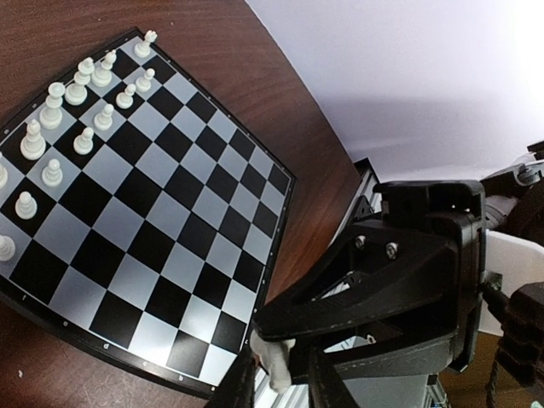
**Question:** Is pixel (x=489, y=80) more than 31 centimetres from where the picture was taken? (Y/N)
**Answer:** Y

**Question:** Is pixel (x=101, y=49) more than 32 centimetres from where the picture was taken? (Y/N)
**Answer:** N

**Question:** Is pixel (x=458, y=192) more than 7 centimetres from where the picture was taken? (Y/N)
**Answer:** Y

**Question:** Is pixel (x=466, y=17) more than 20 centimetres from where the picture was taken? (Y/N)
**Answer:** Y

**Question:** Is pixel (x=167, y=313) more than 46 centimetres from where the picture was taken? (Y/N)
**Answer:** N

